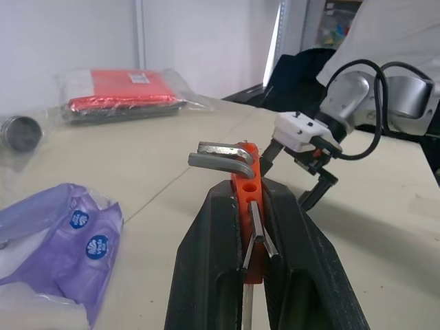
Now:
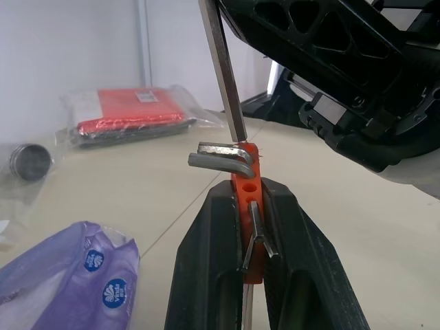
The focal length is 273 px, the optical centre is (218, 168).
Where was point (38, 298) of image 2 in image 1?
[25, 245]
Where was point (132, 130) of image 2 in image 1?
[123, 109]
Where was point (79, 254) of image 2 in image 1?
[65, 212]
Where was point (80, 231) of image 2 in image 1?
[66, 192]
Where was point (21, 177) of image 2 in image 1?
[11, 147]
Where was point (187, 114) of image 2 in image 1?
[178, 96]
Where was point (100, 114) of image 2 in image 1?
[91, 92]
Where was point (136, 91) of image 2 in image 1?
[129, 73]
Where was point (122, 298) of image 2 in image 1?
[104, 251]
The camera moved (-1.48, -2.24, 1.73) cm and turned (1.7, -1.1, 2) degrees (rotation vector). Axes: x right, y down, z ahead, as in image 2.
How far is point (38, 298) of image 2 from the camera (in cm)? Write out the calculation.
Same point in image 1: (25, 245)
Lens distortion: small
Without the rotation = (25, 245) rotated by (-1.7, 1.1, -2) degrees = (34, 259)
Shift in y = 259 − 298 = -39 px
Pixels from centre = 259 − 168 = 91 px
Depth = (focal length × move down − pixels from centre × move ahead) ÷ shift = (273 × (-2.24) − 91 × 1.73) ÷ (-39) = (-611.52 − 157.43) ÷ (-39) = -768.95 ÷ (-39) = 19.7 cm
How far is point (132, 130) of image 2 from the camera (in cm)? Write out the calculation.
Same point in image 1: (123, 109)
Lens distortion: small
Without the rotation = (123, 109) rotated by (-1.7, 1.1, -2) degrees = (128, 121)
Shift in y = 121 − 130 = -9 px, too small to triangulate
Depth ≈ 55.5 cm
